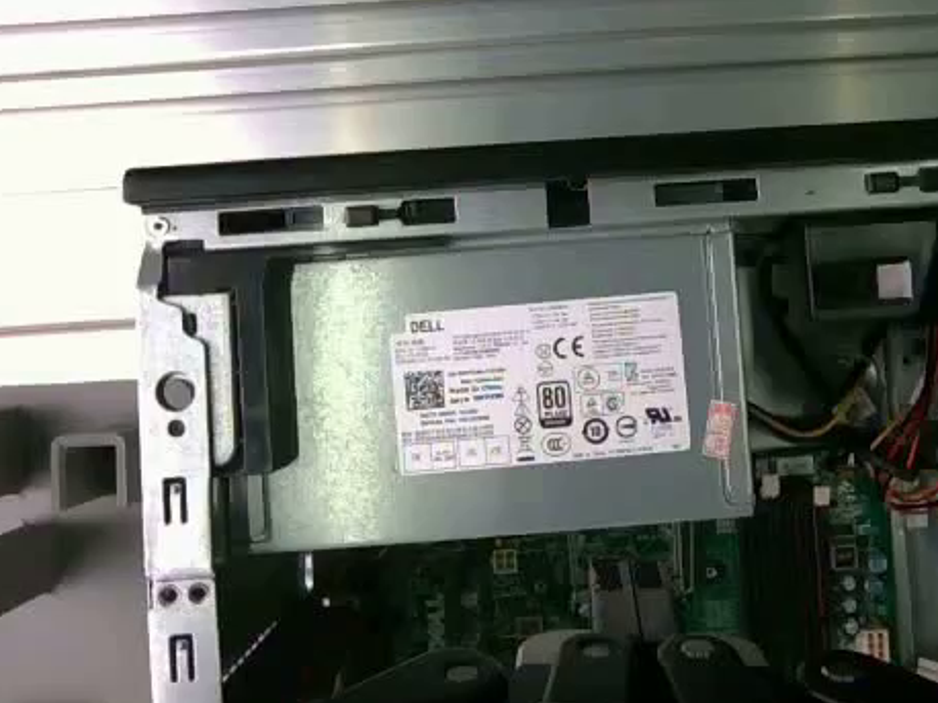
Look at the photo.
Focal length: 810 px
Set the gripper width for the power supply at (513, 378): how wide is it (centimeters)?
7.8
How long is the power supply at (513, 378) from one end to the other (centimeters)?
11.8
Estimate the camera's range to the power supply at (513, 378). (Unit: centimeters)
21.6
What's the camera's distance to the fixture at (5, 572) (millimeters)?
326
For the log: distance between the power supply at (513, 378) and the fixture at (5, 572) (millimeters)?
259
